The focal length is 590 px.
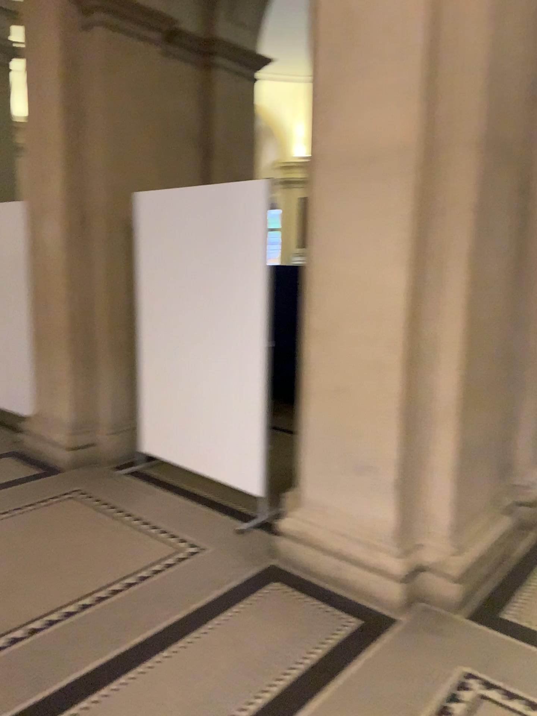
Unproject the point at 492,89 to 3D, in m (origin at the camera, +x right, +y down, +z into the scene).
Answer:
(0.90, -1.08, 2.41)

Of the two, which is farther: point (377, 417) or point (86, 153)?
point (86, 153)

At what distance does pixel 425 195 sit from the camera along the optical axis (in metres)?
2.50

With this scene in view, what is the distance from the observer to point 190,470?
12.8ft

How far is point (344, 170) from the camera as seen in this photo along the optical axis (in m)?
2.62

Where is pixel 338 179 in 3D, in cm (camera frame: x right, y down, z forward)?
(31, -79, 264)

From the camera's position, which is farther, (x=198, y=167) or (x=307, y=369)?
(x=198, y=167)

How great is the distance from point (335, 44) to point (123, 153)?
2076 mm

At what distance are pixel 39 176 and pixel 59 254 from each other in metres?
0.57

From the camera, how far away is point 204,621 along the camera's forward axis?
2.48 m

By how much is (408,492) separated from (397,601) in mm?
473

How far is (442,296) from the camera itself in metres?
2.56

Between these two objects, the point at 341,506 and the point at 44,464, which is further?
the point at 44,464

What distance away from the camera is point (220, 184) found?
11.3ft

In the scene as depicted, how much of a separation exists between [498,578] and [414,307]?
1.36 m

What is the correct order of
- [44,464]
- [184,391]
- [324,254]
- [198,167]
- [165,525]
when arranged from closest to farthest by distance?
[324,254], [165,525], [184,391], [44,464], [198,167]

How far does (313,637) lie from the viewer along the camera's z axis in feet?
7.80

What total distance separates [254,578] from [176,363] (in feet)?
5.08

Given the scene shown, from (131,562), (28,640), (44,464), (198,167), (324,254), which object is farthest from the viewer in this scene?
(198,167)

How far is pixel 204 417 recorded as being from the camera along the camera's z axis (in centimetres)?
375

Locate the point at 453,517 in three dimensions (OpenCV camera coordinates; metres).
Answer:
(0.82, 0.73, 2.67)

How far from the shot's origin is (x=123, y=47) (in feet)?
13.3

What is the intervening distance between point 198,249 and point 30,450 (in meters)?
2.01
